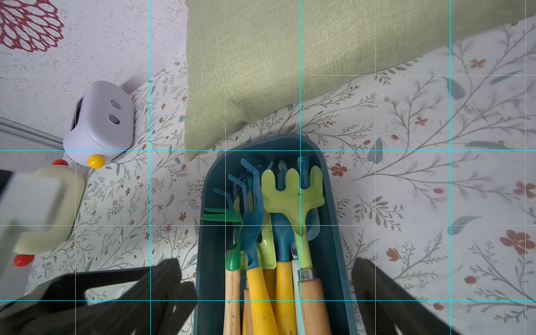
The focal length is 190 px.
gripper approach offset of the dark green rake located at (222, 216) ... 4.8 inches
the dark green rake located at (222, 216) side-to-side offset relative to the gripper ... Left: 2.2 inches
